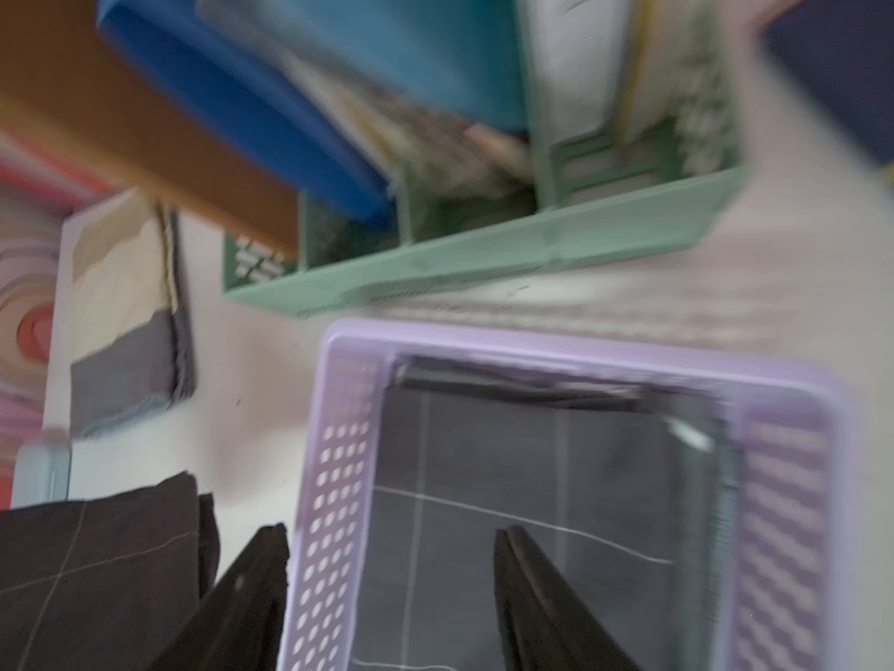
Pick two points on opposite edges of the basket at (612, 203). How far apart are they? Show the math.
Actual size ≈ 32.1 cm
Edge pixels: (278, 310), (734, 111)
Apparent size = √((734 - 278)² + (310 - 111)²) = 498 px
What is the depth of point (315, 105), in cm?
20.7
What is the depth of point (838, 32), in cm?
21.9
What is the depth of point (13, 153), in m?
0.533
